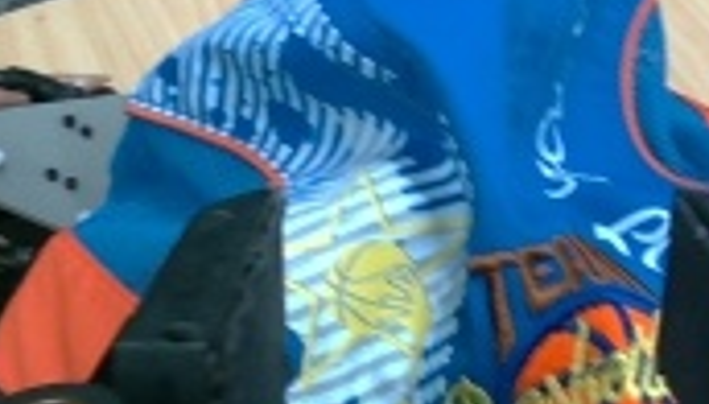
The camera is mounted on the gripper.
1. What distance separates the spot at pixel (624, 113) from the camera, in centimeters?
about 18.6 cm
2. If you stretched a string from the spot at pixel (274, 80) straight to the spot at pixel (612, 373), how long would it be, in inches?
about 3.4 in
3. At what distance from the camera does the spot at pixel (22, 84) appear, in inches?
about 13.0 in
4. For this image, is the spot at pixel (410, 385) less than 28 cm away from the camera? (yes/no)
yes
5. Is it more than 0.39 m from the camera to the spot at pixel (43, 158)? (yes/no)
no
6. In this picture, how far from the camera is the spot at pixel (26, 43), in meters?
about 0.489 m
